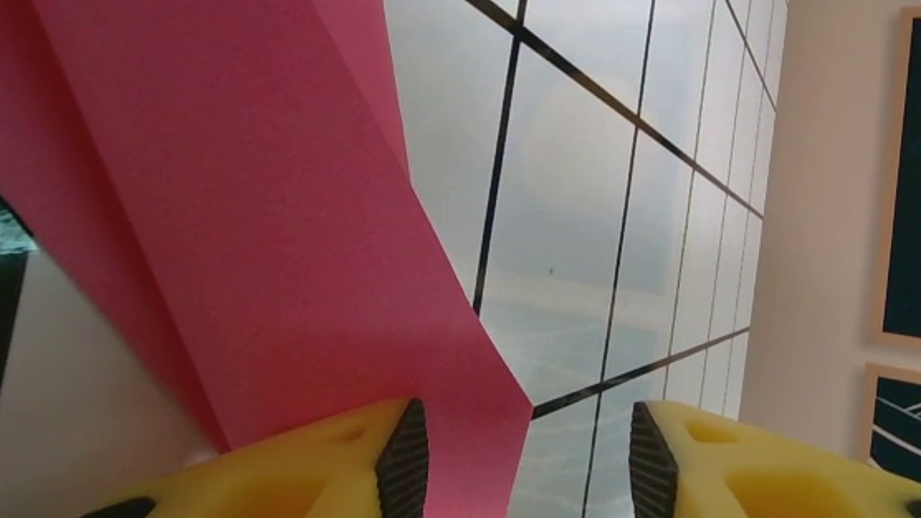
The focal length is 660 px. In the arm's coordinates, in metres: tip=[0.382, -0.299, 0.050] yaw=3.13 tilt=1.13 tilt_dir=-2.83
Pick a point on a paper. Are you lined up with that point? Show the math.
Paper: pixel (233, 100)
Spot straight below the gripper: (374, 388)
Error right in the picture: about -0.018 m
Error up in the picture: about 0.047 m
Picture right, in the arm's axes = (cos(yaw), sin(yaw)) = (cos(3.13), sin(3.13)) = (-1.000, 0.012)
Picture up, in the arm's axes = (-sin(yaw), cos(yaw)) = (-0.012, -1.000)
Move = error right * picture right + error up * picture up = -0.018 * (-1.000, 0.012) + 0.047 * (-0.012, -1.000) = (0.017, -0.047) m
Goal = tip + move = (0.382, -0.299) + (0.017, -0.047) = (0.399, -0.346) m
Distance to move = sqrt(0.017^2 + (-0.047)^2) = 0.050 m
Lined up (within 0.02 m)? 0.050 >= 0.02, so no
